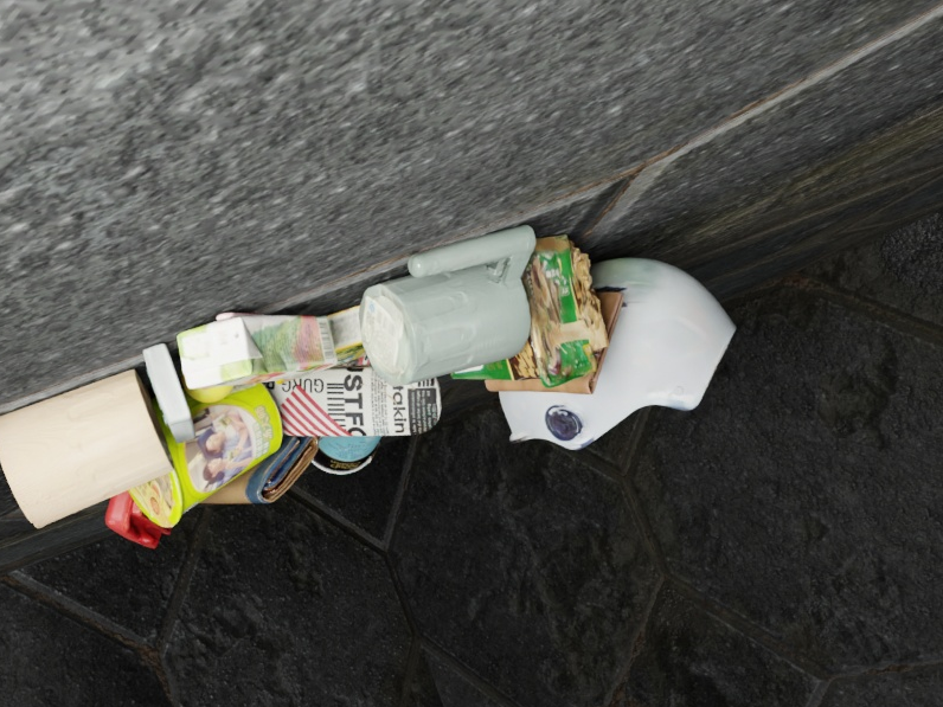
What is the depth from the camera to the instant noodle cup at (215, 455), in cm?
93.5
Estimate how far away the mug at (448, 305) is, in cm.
80.4
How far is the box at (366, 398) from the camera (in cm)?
97.9
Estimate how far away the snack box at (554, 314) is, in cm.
91.2
